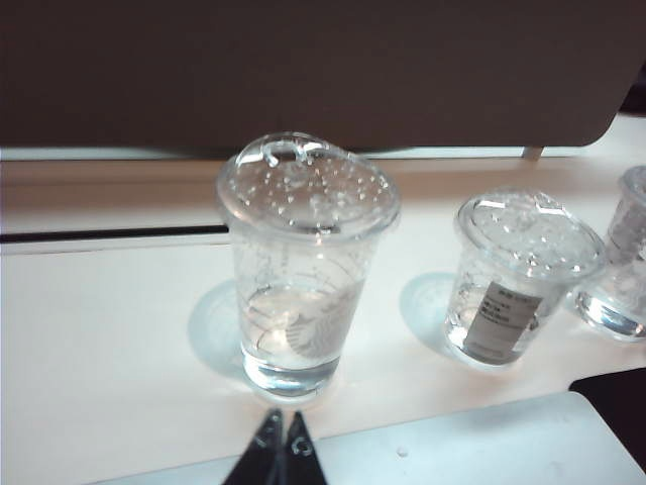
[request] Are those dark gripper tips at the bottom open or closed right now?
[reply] The gripper looks closed, with its tips nearly together.
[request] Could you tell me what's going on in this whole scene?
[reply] Three clear plastic cups stand on a pale surface, the one on the right cut off by the edge of the photo. A dark panel runs across the back, and a flat silvery object lies in front. Dark gripper tips poke in from the bottom.
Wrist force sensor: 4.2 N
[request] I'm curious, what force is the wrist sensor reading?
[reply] 4.2 N
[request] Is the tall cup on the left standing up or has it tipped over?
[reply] Standing upright
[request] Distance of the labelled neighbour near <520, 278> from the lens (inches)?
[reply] Depth: 10.9 inches.
